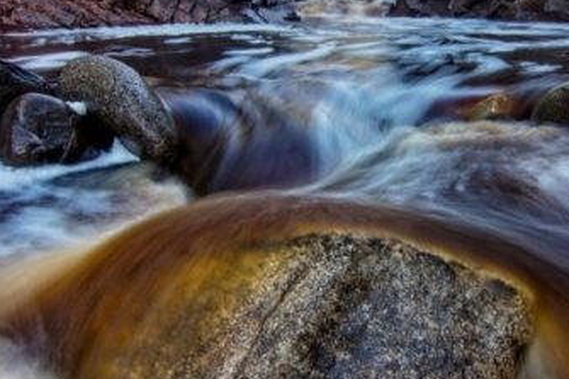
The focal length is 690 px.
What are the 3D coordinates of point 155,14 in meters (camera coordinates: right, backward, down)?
(-2.64, -15.03, -3.69)

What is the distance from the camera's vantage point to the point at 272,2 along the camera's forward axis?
17139 mm

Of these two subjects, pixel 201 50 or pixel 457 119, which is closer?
pixel 457 119

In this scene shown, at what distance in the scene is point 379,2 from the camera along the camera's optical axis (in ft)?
62.0

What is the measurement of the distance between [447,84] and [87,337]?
581cm

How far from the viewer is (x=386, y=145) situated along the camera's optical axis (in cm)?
623

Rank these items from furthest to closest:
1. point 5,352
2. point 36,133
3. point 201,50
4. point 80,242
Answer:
point 201,50
point 36,133
point 80,242
point 5,352

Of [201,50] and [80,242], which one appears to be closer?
[80,242]

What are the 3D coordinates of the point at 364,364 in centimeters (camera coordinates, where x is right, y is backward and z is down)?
(30, -253, 64)

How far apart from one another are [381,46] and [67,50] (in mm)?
4943

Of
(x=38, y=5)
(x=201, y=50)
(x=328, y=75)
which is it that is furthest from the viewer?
(x=38, y=5)

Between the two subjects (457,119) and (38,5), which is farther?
(38,5)

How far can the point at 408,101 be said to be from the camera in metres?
7.20

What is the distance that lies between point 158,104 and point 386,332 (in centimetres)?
417

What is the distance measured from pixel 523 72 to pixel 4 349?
6897mm

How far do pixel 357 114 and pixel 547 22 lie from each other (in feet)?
32.0

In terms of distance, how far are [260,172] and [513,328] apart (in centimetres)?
354

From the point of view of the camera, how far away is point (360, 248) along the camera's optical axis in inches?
105

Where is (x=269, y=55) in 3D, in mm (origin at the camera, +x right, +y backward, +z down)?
(-193, -10723, -2062)

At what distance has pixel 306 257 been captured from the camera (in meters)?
2.65

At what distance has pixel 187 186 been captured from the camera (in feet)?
18.8

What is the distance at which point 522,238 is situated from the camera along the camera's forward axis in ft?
10.9

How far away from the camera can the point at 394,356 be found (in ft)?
8.28
